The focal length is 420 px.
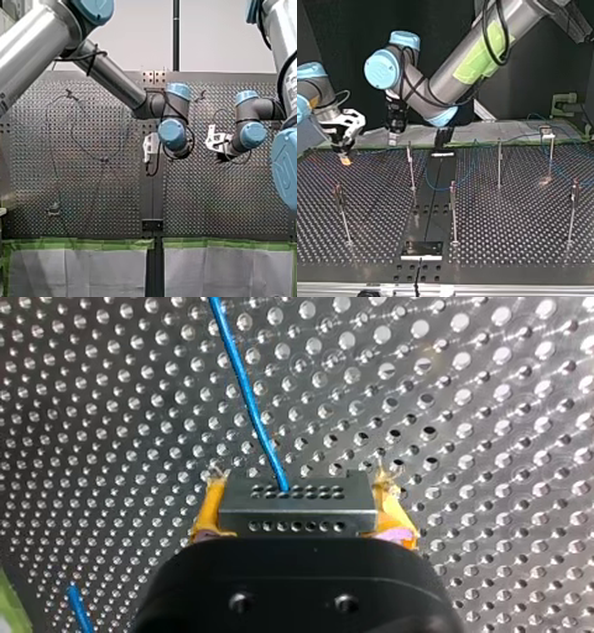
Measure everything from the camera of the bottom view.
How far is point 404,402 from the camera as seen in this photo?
0.25m

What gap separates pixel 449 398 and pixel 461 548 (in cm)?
10.3

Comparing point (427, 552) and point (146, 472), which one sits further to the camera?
point (146, 472)

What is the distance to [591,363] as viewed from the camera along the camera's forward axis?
8.25 inches

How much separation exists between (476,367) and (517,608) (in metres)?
0.17

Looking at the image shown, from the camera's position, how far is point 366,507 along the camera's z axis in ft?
0.36

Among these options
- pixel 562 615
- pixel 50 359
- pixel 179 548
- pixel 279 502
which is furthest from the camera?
pixel 179 548

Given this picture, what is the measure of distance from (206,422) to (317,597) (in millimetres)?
236

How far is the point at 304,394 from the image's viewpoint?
0.861 ft

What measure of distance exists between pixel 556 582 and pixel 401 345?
7.09 inches

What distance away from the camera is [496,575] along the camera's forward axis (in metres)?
0.28

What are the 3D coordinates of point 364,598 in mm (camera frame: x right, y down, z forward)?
(12, 22, 72)

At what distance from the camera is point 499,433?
238 mm

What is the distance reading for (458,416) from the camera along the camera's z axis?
24.0 centimetres

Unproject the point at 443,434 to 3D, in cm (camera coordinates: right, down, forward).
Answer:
(8.7, -2.0, 24.7)

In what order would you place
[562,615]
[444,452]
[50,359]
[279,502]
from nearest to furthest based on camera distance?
[279,502] < [444,452] < [562,615] < [50,359]

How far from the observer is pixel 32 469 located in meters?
0.37

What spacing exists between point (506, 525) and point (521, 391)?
0.279 ft

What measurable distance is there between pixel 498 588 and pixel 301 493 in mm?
226

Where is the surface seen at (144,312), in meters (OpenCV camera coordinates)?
(-0.097, -0.100, 0.270)

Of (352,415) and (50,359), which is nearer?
(352,415)

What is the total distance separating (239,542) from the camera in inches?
3.35

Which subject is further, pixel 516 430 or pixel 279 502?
pixel 516 430
